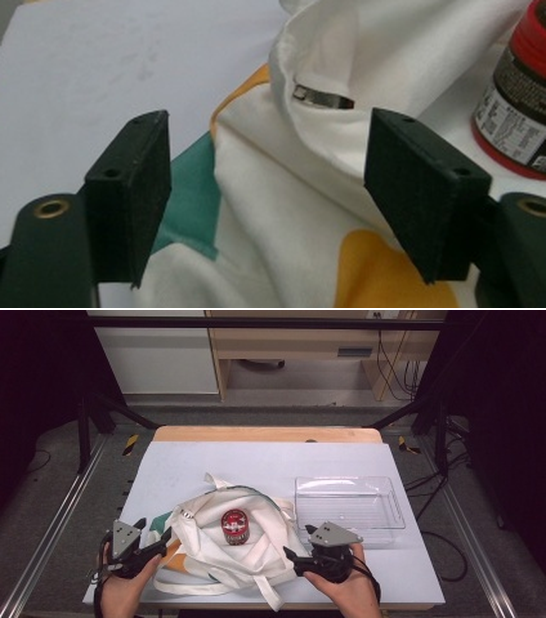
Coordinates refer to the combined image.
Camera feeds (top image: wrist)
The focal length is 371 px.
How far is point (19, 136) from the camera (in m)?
0.247
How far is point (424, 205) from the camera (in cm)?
7.8
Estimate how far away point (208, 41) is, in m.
0.306
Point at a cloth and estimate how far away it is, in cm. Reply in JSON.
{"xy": [297, 193], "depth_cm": 15.7}
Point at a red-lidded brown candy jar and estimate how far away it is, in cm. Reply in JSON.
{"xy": [543, 91], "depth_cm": 15.7}
